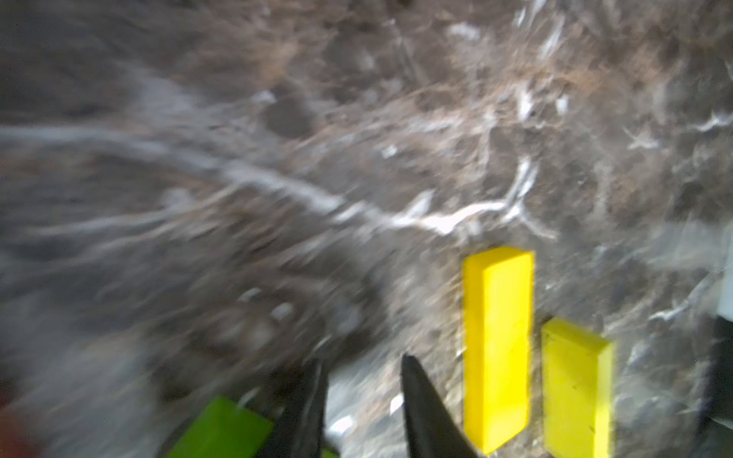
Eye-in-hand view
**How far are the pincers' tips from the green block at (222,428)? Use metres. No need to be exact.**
Roughly 0.05 m.

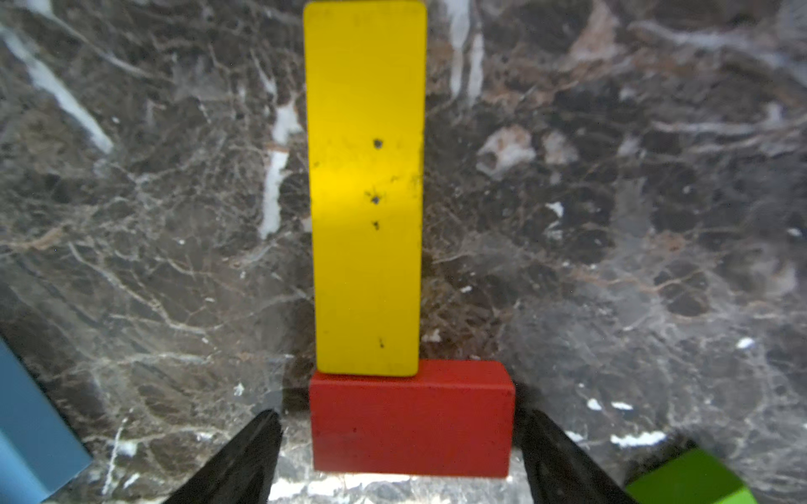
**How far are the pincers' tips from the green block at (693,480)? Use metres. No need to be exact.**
Roughly 0.09 m.

